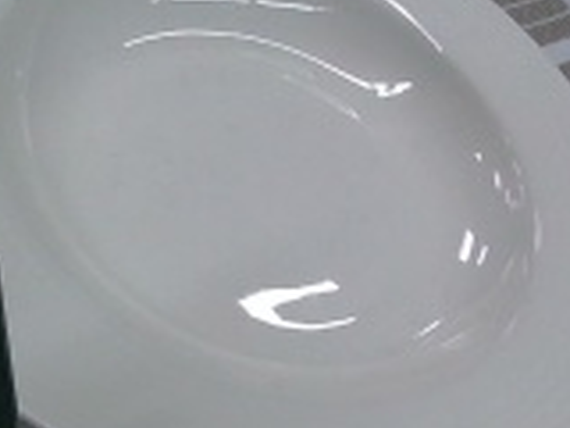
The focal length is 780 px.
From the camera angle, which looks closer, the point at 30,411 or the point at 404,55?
the point at 30,411

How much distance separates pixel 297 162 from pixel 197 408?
0.105 m

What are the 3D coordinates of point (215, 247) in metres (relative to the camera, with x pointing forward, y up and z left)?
(0.208, -0.009, 0.018)

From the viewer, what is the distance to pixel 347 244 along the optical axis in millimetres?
226

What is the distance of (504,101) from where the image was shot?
0.252m

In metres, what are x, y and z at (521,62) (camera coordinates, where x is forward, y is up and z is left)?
(0.261, 0.050, -0.079)

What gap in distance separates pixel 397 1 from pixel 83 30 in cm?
10.6

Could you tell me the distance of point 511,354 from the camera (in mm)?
190

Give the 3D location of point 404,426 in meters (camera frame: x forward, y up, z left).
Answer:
(0.166, -0.047, -0.026)

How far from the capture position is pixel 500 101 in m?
0.252

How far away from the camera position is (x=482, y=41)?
264 mm

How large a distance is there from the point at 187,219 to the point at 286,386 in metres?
0.059

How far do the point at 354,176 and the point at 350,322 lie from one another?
56 millimetres

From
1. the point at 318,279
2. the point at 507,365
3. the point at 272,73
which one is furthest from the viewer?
the point at 272,73

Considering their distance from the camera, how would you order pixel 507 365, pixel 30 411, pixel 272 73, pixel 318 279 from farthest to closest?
pixel 272 73
pixel 318 279
pixel 507 365
pixel 30 411

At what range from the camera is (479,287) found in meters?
0.217

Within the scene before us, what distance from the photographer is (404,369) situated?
18.9 cm

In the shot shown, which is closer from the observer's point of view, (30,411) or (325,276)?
(30,411)

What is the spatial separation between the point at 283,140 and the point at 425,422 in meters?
0.104

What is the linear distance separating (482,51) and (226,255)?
0.385 ft

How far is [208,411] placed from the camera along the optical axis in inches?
5.94

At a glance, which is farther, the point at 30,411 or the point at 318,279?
the point at 318,279

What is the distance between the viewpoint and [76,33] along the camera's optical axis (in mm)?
219
